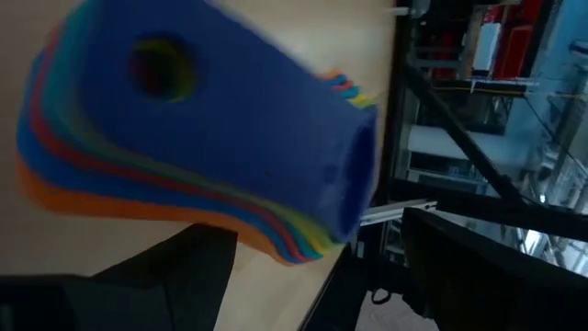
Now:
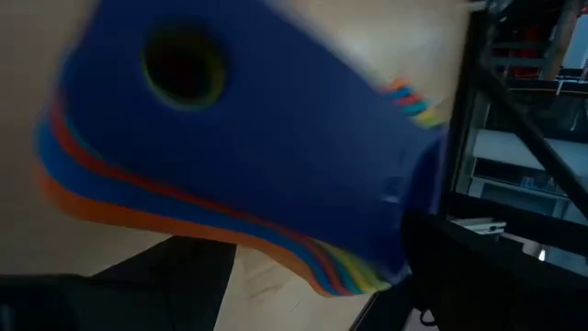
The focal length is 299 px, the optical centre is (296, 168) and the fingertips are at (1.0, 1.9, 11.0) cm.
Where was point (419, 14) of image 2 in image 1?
[353, 17]
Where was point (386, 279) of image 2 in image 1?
[338, 240]
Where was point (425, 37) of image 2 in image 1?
[360, 37]
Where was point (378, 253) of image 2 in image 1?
[330, 215]
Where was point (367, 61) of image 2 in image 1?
[310, 57]
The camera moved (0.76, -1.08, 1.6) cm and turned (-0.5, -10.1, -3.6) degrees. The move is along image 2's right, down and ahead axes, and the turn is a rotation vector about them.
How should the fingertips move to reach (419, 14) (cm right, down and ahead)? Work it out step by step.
In image 1: (353, 17)
Lens distortion: small
With the camera's turn undone = (353, 17) rotated by (0.5, 10.1, 3.6) degrees = (421, 11)
Shift in y = 11 - 14 = -3 px, too small to triangulate
Depth ≈ 26.2 cm
Right of the camera ≈ 10.9 cm
Down from the camera ≈ -13.7 cm
From the fingertips = (right, down, depth) - fingertips = (10.9, -13.7, 26.2) - (1.0, 1.9, 11.0) = (9.9, -15.6, 15.2) cm
Would closing now pinch that exact spot? no
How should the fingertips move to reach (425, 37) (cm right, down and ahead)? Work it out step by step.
In image 1: (360, 37)
Lens distortion: small
With the camera's turn undone = (360, 37) rotated by (0.5, 10.1, 3.6) degrees = (427, 32)
Shift in y = 32 - 37 = -5 px, too small to triangulate
Depth ≈ 29.0 cm
Right of the camera ≈ 12.7 cm
Down from the camera ≈ -12.9 cm
From the fingertips = (right, down, depth) - fingertips = (12.7, -12.9, 29.0) - (1.0, 1.9, 11.0) = (11.7, -14.8, 18.0) cm
Would closing now pinch that exact spot? no
